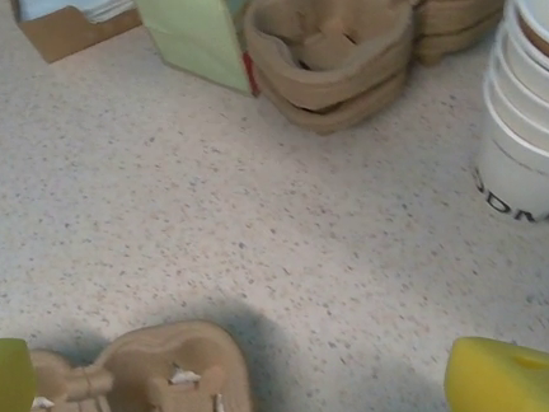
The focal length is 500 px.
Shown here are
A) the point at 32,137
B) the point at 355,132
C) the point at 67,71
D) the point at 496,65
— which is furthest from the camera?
the point at 67,71

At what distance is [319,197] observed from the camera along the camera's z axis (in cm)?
38.8

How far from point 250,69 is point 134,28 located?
180mm

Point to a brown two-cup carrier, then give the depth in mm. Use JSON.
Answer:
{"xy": [140, 408], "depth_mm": 328}

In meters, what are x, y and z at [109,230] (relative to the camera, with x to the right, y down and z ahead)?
(-0.137, 0.020, 0.404)

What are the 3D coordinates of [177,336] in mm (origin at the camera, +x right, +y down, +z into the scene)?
(-61, 82, 313)

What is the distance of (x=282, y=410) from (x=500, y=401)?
0.873ft

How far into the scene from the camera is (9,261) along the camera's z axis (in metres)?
0.406

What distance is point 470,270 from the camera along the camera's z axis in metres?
0.348

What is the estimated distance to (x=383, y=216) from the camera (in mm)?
374

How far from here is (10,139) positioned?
0.467m

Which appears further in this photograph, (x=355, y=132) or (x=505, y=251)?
(x=355, y=132)

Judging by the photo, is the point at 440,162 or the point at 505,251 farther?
the point at 440,162

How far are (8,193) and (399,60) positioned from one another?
1.165 ft

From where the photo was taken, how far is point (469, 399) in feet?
0.298

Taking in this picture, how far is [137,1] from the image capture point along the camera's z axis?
15.89 inches

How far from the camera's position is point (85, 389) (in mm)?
308

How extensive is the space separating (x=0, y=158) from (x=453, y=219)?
406mm
